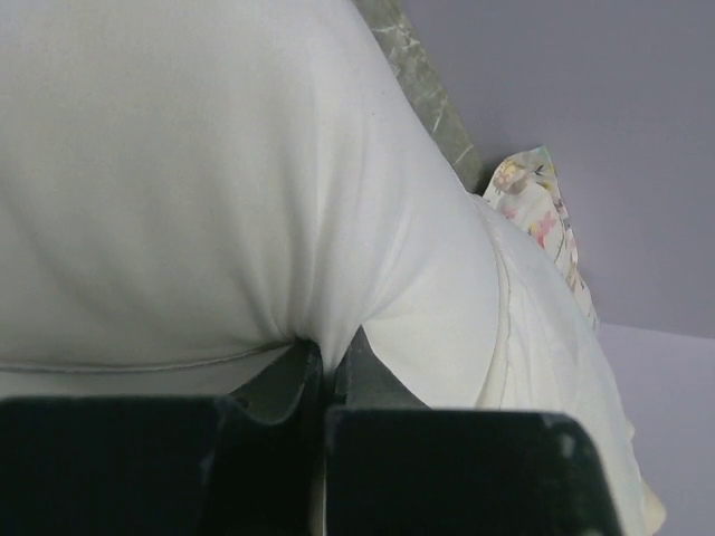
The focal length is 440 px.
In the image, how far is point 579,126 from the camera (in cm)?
55.8

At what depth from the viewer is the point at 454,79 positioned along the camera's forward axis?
0.57 m

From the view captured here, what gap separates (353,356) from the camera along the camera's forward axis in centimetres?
10.2

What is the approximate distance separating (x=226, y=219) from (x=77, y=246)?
0.04 metres

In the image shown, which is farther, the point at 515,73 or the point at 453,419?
the point at 515,73

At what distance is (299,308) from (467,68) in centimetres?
53.0

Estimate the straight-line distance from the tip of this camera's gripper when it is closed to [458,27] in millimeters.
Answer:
488

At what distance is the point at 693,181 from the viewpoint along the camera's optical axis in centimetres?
55.4

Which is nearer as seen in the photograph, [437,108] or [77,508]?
[77,508]

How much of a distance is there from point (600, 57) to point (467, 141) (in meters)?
0.20

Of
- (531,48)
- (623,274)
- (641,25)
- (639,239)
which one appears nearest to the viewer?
(641,25)

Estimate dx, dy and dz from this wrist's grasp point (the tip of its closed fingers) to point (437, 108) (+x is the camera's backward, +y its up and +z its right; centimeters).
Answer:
(-43.0, 23.3, 11.4)

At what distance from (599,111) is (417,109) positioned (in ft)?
0.72

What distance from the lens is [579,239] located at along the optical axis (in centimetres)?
74.7

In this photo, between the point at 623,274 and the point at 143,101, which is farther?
the point at 623,274

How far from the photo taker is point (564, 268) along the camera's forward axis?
2.265 feet

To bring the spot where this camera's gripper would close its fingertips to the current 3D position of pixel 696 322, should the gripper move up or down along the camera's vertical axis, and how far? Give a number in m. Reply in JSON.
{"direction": "down", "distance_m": 0.077}

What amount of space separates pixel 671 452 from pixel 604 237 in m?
0.40

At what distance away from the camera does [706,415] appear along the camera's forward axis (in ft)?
2.48

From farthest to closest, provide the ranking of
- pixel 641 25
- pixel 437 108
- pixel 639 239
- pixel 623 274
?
pixel 623 274 > pixel 639 239 > pixel 437 108 > pixel 641 25

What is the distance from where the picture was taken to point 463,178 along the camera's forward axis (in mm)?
640

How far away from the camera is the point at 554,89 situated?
0.53 meters

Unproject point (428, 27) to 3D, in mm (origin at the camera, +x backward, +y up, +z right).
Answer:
(-524, 294, 88)

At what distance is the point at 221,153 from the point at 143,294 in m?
0.04

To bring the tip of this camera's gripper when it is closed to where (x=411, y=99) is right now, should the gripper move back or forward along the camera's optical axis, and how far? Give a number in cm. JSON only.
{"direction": "forward", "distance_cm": 38.9}

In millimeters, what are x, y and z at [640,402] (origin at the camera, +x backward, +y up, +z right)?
(-820, -250, 540)

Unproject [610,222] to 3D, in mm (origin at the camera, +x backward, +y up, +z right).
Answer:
(-681, 75, 400)
